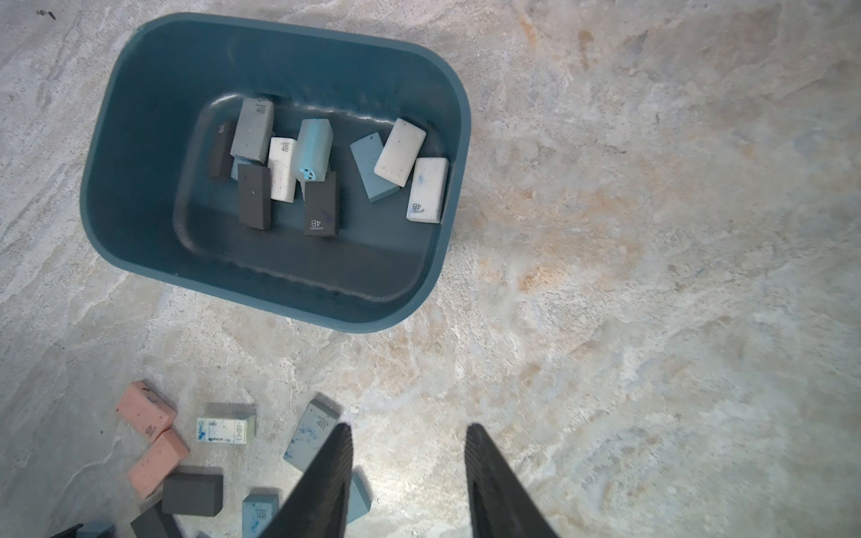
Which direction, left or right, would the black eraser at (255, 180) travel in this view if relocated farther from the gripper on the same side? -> Left.
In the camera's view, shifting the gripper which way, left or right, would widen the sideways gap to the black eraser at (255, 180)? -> Right.
